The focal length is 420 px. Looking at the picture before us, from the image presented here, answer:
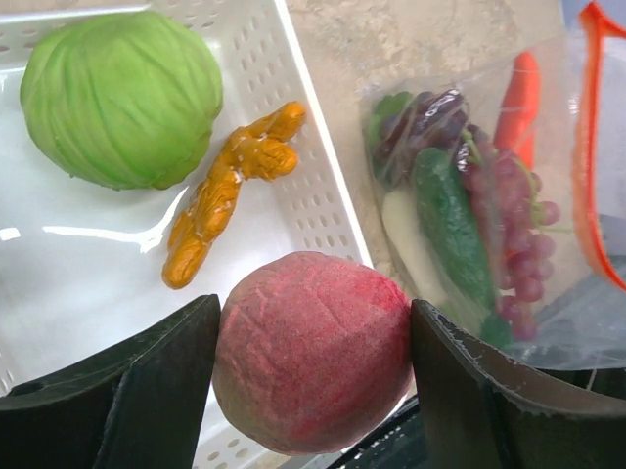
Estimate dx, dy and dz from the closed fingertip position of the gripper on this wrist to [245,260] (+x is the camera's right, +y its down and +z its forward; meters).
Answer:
(-0.051, -0.006, 0.169)

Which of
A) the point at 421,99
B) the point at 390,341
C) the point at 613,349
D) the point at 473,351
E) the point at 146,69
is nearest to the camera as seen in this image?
the point at 473,351

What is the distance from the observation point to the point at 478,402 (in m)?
0.075

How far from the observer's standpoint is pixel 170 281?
0.785 feet

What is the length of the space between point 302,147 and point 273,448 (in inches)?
7.51

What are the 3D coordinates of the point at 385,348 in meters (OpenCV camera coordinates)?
(0.023, 0.036, 0.131)

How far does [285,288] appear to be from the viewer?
13.9 centimetres

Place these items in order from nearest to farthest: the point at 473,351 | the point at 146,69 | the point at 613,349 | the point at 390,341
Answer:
the point at 473,351
the point at 390,341
the point at 146,69
the point at 613,349

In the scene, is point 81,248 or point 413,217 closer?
point 81,248

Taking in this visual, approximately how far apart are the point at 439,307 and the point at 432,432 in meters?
0.261

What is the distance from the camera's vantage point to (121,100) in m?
0.196

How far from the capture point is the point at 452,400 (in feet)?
0.297

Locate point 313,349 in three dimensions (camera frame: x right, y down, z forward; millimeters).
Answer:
(0, 35, 127)

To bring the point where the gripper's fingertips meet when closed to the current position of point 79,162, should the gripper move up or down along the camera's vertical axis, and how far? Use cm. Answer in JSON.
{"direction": "up", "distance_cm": 5.9}

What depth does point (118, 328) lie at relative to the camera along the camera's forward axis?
0.276 m

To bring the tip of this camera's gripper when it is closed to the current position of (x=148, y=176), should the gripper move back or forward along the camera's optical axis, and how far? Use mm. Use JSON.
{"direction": "forward", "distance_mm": 70}

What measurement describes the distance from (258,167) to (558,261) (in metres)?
0.206

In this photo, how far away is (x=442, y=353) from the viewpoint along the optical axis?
9.9cm

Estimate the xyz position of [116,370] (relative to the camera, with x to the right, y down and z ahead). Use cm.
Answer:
(-3.8, 2.6, 8.4)

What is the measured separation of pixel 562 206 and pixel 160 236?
26.8 cm

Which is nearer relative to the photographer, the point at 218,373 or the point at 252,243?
the point at 218,373

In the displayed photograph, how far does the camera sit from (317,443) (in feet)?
0.416

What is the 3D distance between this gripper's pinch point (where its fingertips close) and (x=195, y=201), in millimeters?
153

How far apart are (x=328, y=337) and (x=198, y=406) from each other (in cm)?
4.2

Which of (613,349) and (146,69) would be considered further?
(613,349)

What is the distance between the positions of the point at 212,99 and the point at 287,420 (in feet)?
0.564

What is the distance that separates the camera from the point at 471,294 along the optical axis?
301 mm
